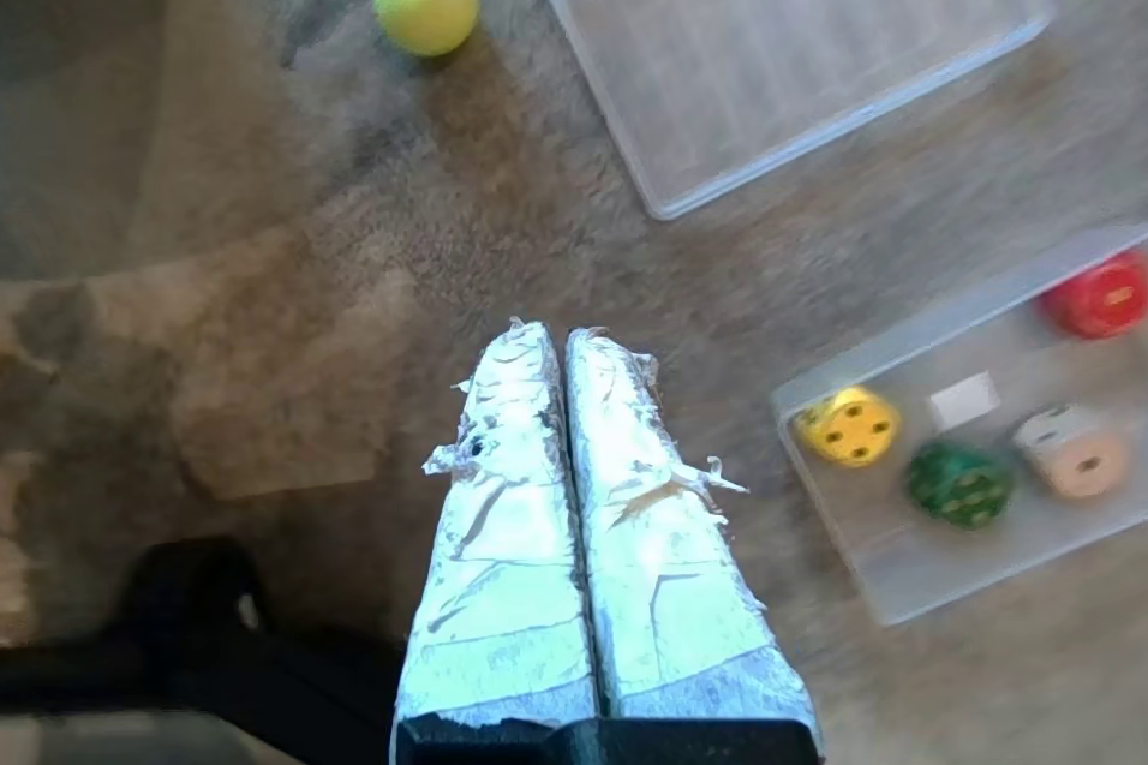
Q1. Scanning the photo from top to bottom, do you reach the tennis ball before the yellow die at (849,425)?
A1. Yes

Q2. If a robot that mixes up left and right were told to grab the one on the left in this view, which of the tennis ball or the yellow die at (849,425) would it grab?
A2. The yellow die

Q3. To push the tennis ball away from the yellow die at (849,425), should I put my hand on the left or right side of the tennis ball, as seen from the camera?
A3. Right

